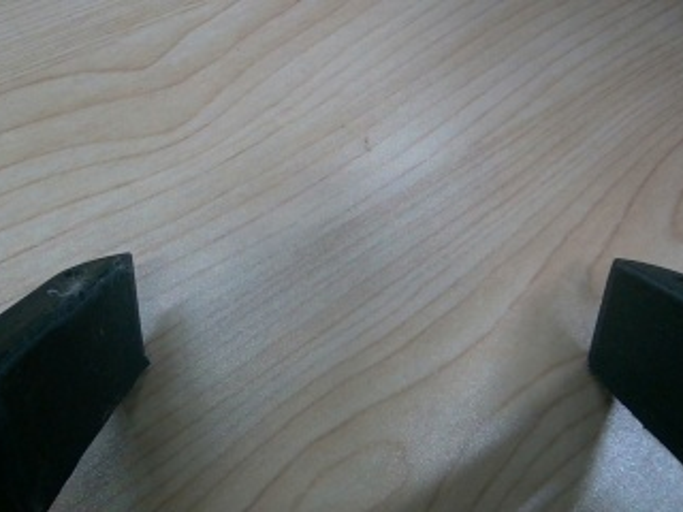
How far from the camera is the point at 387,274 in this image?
0.342 ft

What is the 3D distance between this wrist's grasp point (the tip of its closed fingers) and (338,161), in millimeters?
32

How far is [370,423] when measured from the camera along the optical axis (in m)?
0.091

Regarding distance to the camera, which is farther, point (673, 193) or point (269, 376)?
point (673, 193)

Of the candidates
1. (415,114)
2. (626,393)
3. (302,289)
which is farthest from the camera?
(415,114)

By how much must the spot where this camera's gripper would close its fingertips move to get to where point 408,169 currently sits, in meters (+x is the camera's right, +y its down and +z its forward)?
(0.012, -0.029, 0.003)

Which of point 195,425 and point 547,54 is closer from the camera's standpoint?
point 195,425

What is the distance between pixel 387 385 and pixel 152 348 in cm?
4.9

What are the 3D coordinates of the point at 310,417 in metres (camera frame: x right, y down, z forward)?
(-0.006, 0.032, 0.091)

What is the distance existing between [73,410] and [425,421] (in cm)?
6.2

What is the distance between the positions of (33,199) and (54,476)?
0.074 metres

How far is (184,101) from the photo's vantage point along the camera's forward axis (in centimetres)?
12.3

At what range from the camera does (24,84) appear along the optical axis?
4.88 inches

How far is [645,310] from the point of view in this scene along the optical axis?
0.075 m

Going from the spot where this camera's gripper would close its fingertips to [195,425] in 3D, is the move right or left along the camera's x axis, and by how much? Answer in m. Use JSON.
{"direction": "left", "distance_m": 0.033}

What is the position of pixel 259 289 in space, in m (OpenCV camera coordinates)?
(-0.018, 0.007, 0.101)

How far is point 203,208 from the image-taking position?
0.109 metres

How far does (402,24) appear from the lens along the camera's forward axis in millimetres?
139

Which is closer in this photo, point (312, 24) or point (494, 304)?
point (494, 304)

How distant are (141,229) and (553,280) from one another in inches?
3.73

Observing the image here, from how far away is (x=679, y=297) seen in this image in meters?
0.070

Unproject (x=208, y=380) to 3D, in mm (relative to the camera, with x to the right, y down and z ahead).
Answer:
(-27, 25, 93)

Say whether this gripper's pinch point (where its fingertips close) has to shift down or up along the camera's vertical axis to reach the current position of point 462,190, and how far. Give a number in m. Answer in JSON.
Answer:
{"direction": "up", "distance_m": 0.023}

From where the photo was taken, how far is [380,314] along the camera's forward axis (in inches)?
3.95

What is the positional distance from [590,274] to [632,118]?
1.99 inches

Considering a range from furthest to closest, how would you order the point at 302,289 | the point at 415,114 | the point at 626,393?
the point at 415,114 > the point at 302,289 > the point at 626,393

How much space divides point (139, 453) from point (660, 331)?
9.2 centimetres
